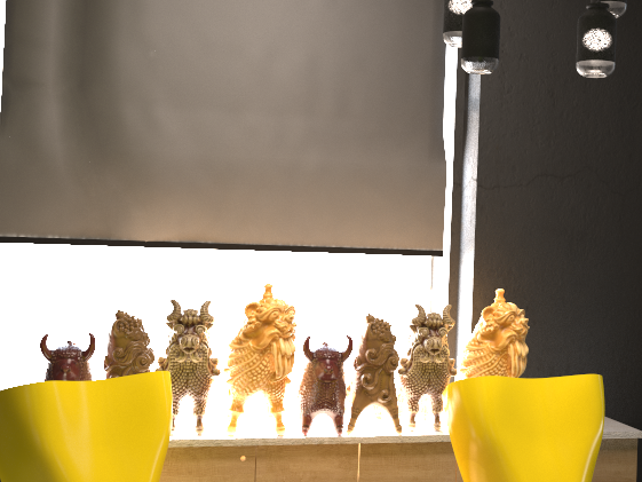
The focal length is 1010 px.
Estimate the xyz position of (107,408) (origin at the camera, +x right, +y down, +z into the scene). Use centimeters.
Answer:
(-75, 58, 360)

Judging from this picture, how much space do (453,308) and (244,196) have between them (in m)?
1.22

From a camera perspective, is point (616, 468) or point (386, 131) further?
point (386, 131)

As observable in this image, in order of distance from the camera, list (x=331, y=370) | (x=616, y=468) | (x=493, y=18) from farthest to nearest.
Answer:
(x=616, y=468)
(x=331, y=370)
(x=493, y=18)

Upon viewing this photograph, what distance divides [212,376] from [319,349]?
0.47 metres

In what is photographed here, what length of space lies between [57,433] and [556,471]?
1848 mm

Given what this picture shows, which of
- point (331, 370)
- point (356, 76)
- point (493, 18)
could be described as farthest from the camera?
point (356, 76)

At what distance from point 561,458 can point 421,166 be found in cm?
178

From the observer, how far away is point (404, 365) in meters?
4.56

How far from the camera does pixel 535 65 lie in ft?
16.5

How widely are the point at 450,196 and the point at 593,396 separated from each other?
5.07ft

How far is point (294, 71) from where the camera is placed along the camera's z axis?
16.3 ft

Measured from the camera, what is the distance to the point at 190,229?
4890 mm

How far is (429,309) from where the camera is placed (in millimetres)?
5460

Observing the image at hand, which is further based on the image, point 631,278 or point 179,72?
point 631,278

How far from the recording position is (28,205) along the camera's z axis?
472 cm

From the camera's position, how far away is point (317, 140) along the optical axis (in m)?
5.01

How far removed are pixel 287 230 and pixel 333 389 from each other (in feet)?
3.16

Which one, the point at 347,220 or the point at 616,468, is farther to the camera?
the point at 347,220

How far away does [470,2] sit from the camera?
10.6ft

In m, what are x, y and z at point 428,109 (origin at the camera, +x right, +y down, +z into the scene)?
(0.55, -0.67, 5.14)

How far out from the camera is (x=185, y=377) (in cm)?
430

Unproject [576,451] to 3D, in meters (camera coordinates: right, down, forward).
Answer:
(0.99, 0.81, 3.91)
